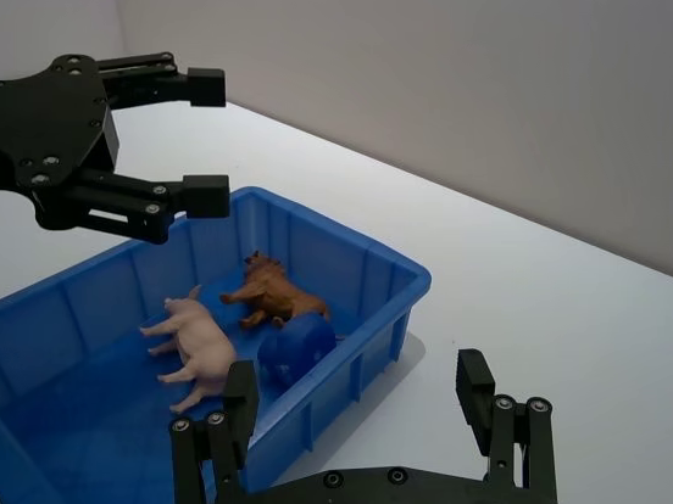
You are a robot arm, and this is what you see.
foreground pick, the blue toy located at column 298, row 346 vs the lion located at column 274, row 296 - The blue toy.
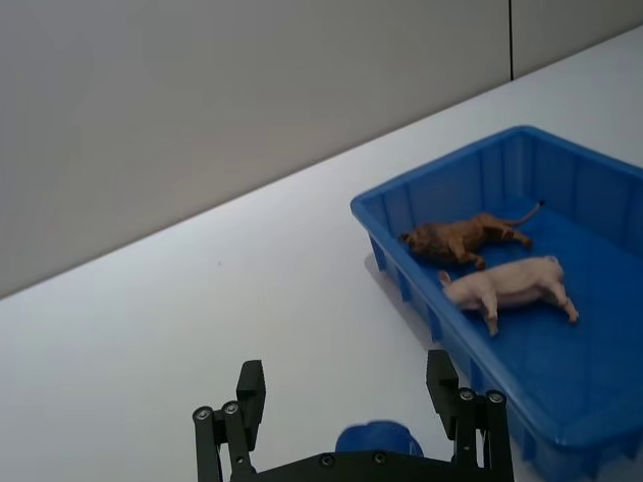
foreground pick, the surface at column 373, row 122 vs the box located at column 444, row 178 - The box located at column 444, row 178.
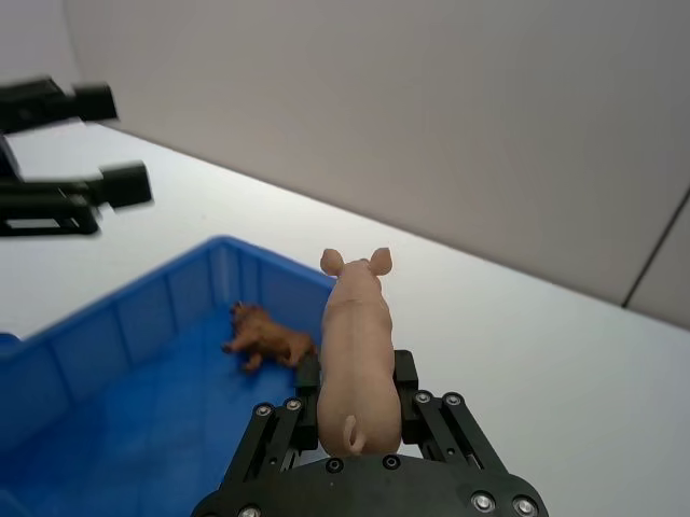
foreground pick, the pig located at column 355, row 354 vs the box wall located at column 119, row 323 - The pig.
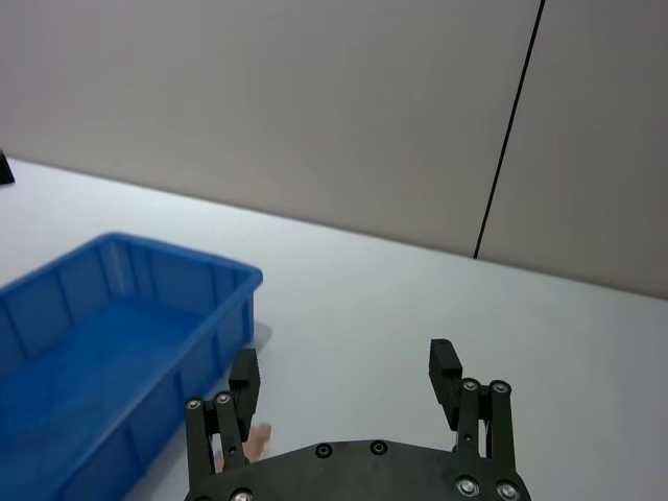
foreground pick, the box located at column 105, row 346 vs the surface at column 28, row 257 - The box located at column 105, row 346.
